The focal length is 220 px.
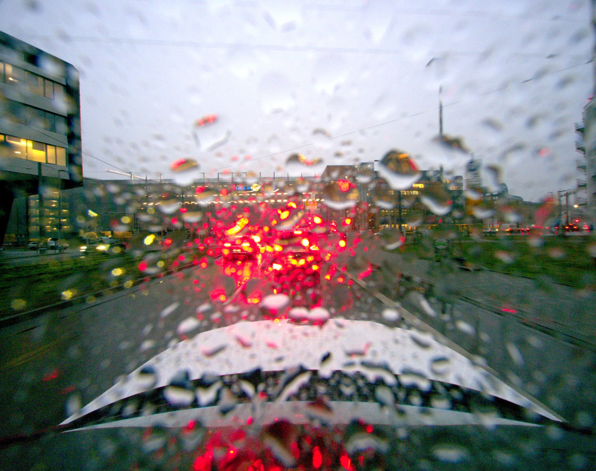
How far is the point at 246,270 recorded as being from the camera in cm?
1417

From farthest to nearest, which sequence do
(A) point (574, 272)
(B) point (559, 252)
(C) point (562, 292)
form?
(B) point (559, 252), (A) point (574, 272), (C) point (562, 292)

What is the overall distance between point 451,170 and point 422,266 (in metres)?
3.70

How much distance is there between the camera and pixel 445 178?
8.06 meters

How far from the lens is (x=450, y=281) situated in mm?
6371

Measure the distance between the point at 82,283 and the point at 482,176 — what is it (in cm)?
1341

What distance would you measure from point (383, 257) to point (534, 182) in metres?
6.68

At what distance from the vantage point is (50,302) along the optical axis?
4.89 metres

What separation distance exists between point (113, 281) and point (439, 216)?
1129cm

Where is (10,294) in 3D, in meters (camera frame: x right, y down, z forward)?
(-7.56, 1.53, 5.78)

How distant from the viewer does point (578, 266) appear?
760cm

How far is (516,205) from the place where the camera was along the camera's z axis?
23.4ft

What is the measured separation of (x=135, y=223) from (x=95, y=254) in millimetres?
24774

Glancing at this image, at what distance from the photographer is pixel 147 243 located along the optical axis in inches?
2256

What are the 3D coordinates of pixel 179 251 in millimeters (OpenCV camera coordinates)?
(-12028, 1635, 21777)

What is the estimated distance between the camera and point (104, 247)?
69.7ft

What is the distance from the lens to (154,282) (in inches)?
300

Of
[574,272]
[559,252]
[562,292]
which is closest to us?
[562,292]

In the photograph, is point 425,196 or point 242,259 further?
point 242,259

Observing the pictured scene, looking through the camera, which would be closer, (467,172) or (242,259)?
(467,172)

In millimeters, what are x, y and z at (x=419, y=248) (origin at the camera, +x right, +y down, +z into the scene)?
(8332, 1024, 15862)

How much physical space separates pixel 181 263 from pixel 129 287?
15.5 feet

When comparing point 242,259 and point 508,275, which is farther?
point 242,259
